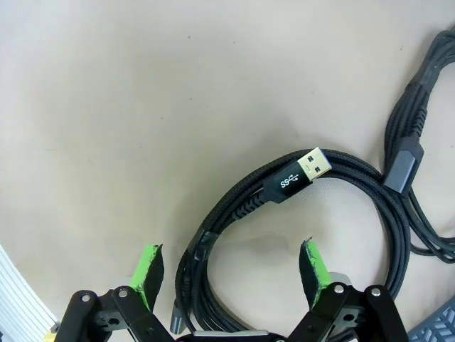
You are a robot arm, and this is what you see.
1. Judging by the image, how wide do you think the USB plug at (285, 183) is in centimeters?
1.4 cm
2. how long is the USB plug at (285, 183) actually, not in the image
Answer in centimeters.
3.7 cm
